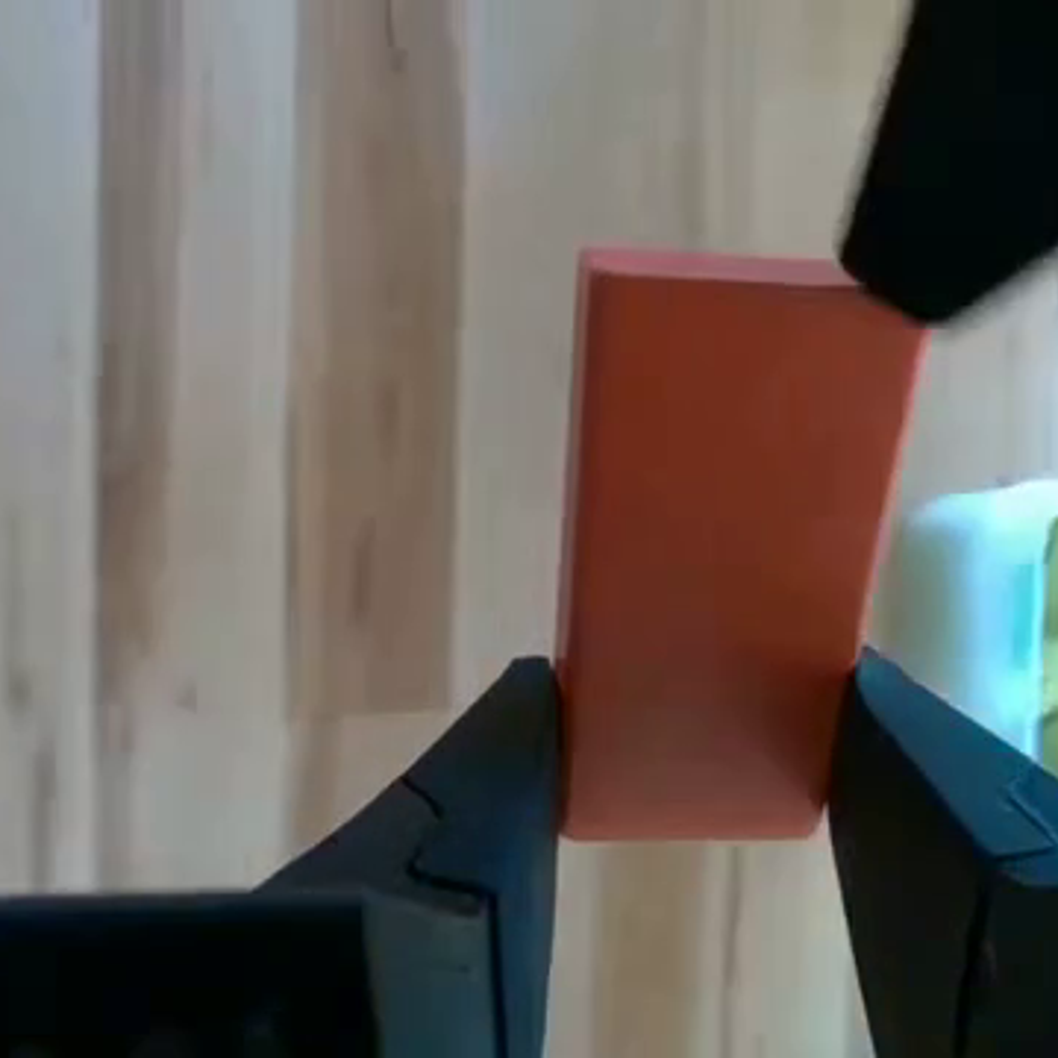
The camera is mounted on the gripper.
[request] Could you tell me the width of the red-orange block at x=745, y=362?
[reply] 2.9 centimeters
